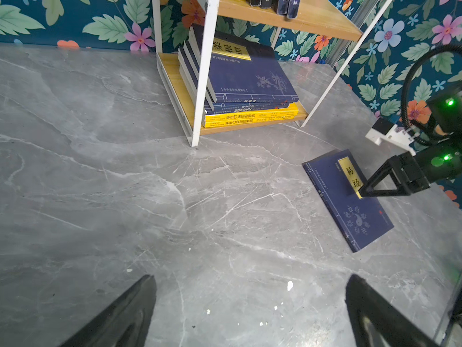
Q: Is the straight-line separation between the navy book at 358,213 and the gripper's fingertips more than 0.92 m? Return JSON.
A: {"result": false}
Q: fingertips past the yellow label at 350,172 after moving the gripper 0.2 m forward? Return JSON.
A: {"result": false}
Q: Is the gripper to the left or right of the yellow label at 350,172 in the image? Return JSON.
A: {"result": "left"}
